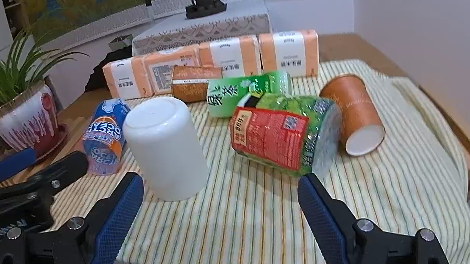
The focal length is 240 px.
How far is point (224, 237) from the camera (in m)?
0.20
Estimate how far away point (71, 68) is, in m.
2.11
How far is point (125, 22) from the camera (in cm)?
179.4
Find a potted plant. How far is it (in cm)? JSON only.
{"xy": [18, 92], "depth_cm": 36.3}
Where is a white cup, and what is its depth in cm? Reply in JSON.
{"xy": [159, 132], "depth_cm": 21.2}
